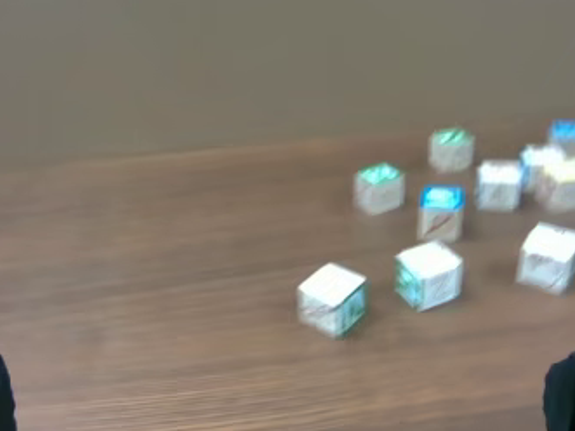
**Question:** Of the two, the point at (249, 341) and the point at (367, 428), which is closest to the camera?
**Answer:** Closer: the point at (367, 428)

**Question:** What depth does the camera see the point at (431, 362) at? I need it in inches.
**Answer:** Estimated at 13.4 in.

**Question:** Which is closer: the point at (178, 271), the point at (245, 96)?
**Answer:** The point at (178, 271) is the nearer one.

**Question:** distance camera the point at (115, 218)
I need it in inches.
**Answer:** Depth: 20.1 in.

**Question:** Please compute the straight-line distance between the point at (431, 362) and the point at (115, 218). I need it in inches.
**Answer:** Looks like 12.1 in.

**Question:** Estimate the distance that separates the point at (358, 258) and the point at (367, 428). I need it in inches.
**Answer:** About 6.1 in apart.

